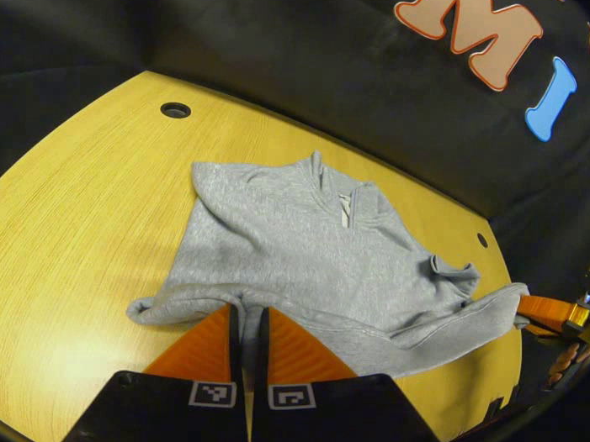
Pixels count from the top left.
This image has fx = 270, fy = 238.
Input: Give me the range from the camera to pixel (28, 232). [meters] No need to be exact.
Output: 0.17
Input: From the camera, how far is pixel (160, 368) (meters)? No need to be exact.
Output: 0.08
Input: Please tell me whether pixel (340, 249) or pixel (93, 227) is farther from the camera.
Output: pixel (340, 249)
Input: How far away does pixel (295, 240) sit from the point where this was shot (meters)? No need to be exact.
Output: 0.30
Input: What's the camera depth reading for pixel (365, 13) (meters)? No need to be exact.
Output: 0.26
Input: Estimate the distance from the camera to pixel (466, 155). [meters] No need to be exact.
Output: 0.48
